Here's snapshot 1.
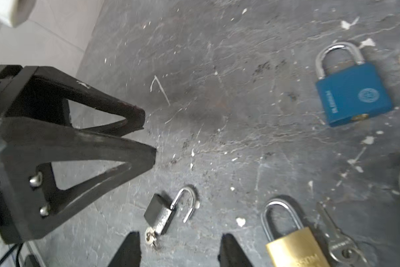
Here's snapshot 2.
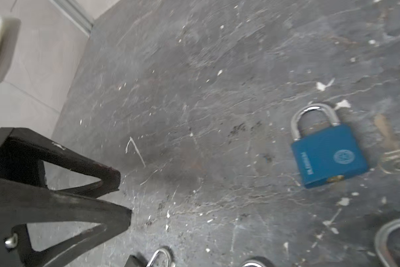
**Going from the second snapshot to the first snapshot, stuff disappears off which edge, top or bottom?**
top

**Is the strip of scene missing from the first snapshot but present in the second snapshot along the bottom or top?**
top

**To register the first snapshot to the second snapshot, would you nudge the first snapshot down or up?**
down

